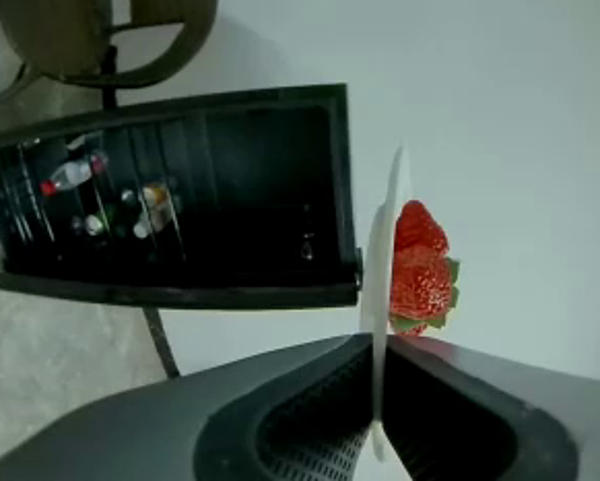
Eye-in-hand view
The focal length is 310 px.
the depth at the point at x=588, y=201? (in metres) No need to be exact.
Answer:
About 0.93 metres.
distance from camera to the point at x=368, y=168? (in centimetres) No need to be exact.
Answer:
About 106 centimetres.
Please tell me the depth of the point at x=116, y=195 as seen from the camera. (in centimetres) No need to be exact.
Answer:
About 91 centimetres.
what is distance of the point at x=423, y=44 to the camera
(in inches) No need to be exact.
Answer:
About 33 inches.
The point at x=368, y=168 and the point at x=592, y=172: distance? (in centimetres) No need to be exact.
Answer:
About 94 centimetres.
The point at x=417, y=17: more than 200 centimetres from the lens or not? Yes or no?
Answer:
No.
